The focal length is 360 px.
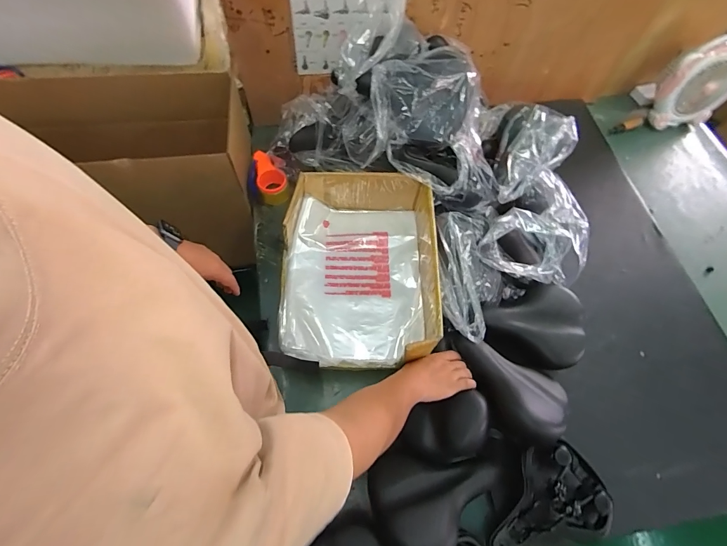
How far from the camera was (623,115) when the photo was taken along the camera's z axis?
1232mm

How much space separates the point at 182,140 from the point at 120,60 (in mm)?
299

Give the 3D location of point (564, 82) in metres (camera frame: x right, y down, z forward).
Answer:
(0.646, -0.612, 1.151)

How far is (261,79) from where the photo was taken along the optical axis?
1040 millimetres

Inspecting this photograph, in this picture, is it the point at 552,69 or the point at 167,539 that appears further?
the point at 552,69

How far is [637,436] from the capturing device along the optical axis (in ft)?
2.56

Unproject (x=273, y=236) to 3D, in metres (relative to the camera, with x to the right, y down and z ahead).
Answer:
(-0.243, -0.099, 0.967)

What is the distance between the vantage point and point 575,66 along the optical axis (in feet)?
3.65

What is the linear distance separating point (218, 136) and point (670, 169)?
4.723ft

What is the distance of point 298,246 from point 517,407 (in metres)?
0.58

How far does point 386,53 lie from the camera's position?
78.4cm

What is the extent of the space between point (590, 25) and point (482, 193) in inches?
25.58

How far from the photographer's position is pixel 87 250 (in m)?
0.20

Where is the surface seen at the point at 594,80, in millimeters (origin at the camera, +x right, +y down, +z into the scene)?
(752, -626, 1164)

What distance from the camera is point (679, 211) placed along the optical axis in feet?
3.57

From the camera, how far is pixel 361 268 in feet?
2.83

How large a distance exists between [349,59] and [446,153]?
0.29m

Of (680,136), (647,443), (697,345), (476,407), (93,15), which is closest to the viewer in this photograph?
(476,407)

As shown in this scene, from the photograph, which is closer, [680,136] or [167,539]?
[167,539]

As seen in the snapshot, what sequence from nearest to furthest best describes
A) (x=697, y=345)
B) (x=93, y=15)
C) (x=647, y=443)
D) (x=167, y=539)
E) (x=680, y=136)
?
(x=167, y=539)
(x=647, y=443)
(x=697, y=345)
(x=93, y=15)
(x=680, y=136)

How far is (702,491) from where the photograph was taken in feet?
2.37

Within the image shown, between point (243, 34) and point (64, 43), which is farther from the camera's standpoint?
point (64, 43)

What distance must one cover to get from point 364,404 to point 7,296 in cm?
38.1
